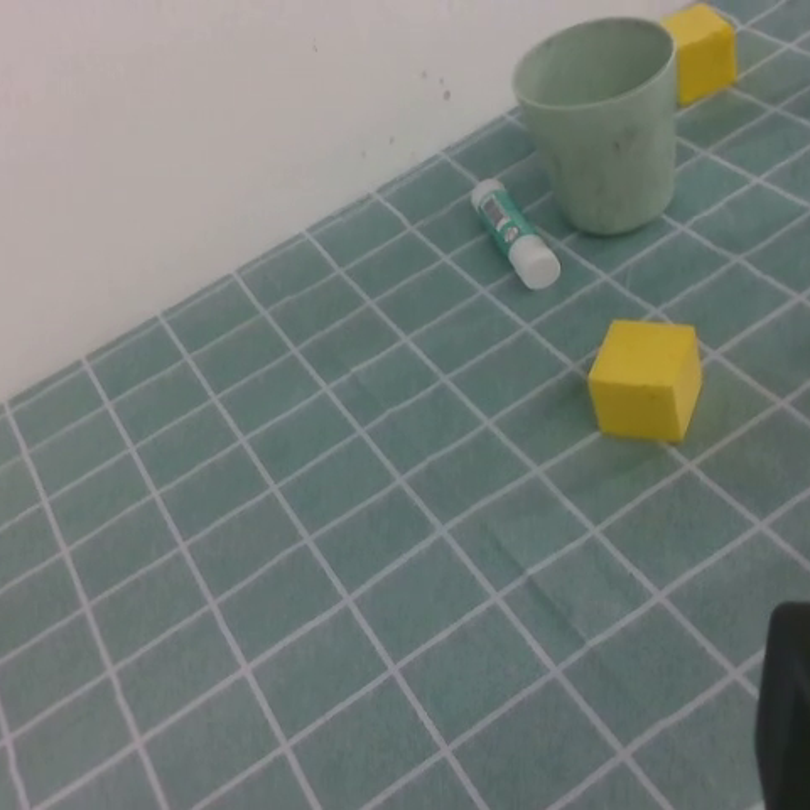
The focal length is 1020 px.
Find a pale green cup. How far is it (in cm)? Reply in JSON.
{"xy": [594, 88], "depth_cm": 52.3}
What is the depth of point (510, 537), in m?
0.414
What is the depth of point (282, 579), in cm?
43.1
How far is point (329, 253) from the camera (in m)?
0.583
